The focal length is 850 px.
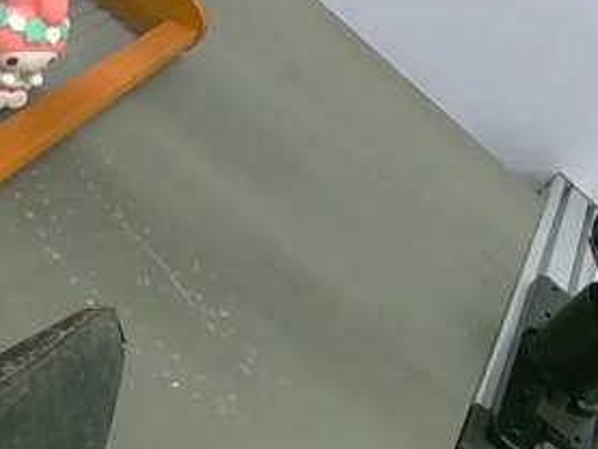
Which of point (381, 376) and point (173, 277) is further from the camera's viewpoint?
point (381, 376)

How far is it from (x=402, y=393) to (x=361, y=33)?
0.456 m

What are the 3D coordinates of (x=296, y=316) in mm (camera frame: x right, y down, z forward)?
(-1, 49, 452)

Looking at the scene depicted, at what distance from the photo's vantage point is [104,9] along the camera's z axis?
53.7 cm

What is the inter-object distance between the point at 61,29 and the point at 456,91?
501 mm

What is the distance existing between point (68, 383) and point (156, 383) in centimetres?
24.7

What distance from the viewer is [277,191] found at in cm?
52.0

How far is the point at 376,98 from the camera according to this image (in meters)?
0.697

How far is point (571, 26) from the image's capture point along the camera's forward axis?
752 millimetres

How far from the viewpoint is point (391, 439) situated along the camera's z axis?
42.9 cm

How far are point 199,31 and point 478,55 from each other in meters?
0.343

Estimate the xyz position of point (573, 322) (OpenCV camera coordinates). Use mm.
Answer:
(170, 61, 513)

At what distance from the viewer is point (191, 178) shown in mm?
479

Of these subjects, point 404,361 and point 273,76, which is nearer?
point 404,361

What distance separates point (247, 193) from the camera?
0.500 meters

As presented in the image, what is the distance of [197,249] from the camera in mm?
442

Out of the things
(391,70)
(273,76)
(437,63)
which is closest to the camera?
(273,76)

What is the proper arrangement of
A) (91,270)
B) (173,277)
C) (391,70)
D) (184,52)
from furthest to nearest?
(391,70) > (184,52) > (173,277) > (91,270)

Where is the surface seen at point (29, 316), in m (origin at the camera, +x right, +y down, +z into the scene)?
(-0.110, 0.038, 0.354)

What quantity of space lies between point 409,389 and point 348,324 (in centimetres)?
4.9

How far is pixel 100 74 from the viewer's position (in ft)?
1.492

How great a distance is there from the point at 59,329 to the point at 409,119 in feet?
1.954

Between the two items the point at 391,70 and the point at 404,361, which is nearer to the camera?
the point at 404,361
